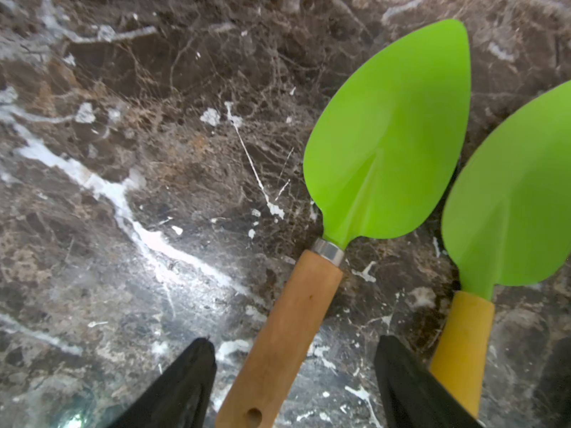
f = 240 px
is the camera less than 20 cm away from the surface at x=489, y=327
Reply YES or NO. YES
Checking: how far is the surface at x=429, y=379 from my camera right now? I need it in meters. 0.069
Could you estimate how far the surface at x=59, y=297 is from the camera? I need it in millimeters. 131
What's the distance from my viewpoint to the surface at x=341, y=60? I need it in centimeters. 12.5
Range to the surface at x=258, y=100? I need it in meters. 0.126
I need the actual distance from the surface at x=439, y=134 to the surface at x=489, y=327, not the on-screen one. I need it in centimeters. 9.3
